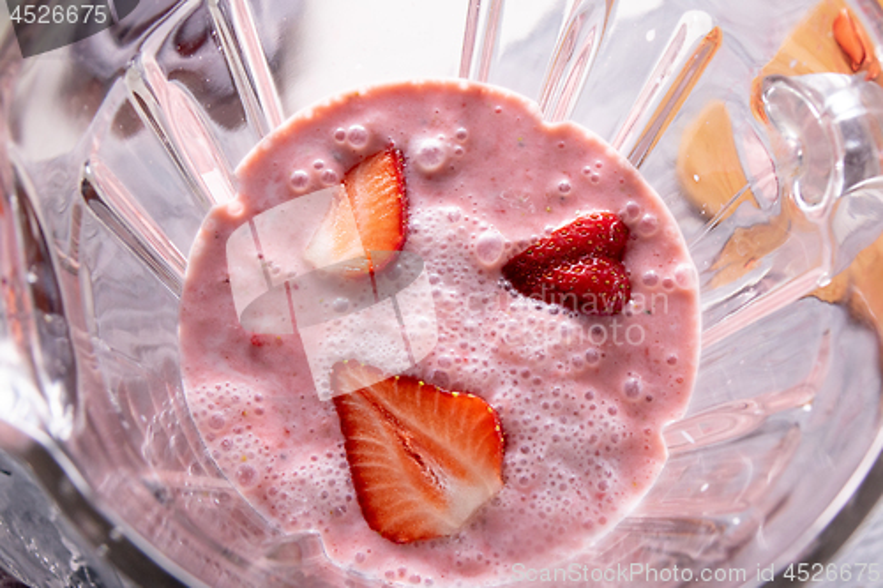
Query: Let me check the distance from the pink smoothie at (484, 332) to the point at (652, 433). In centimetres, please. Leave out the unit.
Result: 3.9
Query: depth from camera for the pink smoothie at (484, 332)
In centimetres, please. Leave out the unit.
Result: 17.9
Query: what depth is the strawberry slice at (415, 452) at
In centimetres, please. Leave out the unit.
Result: 17.2
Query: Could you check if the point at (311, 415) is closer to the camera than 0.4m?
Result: yes
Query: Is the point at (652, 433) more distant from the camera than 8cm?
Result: yes
